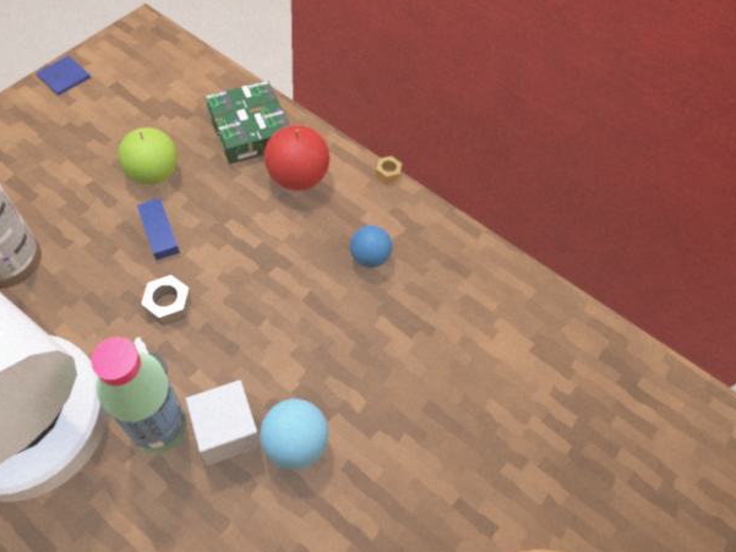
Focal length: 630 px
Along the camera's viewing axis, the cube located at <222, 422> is 509mm out.
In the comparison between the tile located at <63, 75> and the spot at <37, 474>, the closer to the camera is the spot at <37, 474>.
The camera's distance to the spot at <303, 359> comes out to 592mm.
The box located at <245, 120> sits 694mm from the camera.
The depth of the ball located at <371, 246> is 613mm.
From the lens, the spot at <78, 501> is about 513mm away.
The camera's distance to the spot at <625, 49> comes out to 774mm.
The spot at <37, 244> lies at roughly 613mm from the camera.
